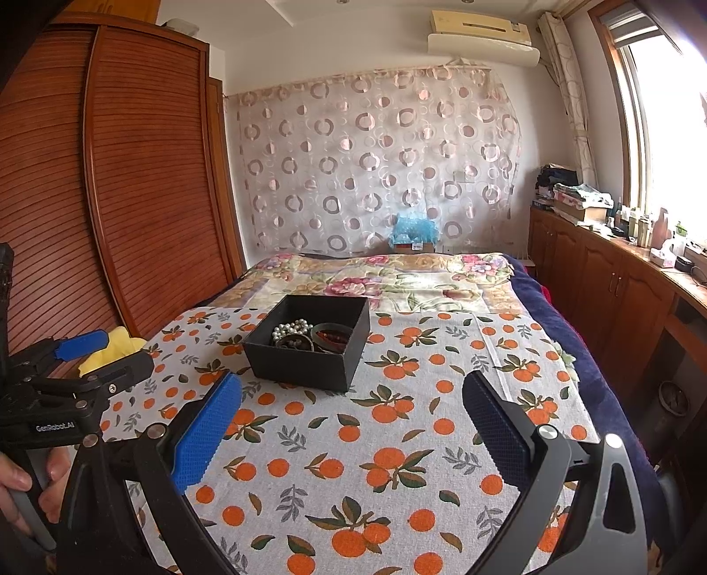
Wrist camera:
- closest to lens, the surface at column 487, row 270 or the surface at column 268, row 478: the surface at column 268, row 478
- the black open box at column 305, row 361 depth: 28.5cm
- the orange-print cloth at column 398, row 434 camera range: 23.8cm
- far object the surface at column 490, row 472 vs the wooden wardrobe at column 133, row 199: the wooden wardrobe at column 133, row 199
